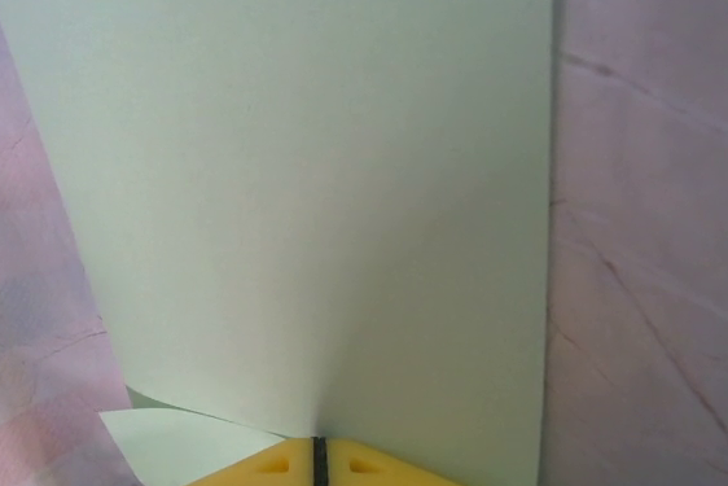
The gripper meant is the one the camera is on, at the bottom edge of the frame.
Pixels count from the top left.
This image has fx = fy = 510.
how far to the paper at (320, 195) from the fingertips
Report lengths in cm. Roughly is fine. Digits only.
5

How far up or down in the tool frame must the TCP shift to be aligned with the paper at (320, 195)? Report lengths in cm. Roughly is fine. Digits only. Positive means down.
-5

